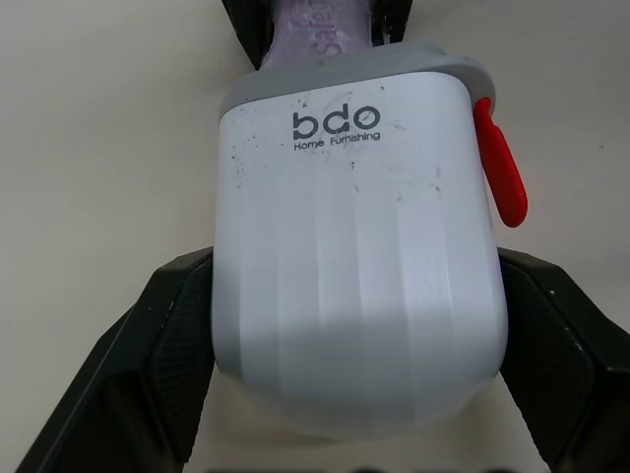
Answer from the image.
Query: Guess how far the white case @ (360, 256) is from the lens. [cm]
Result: ~7.2 cm
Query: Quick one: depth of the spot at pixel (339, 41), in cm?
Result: ~12.2 cm
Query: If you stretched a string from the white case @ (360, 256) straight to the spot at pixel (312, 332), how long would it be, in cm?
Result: ~1.6 cm
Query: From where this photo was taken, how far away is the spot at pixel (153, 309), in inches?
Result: ~2.6 in
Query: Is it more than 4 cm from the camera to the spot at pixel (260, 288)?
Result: yes
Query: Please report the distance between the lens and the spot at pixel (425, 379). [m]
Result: ~0.067 m
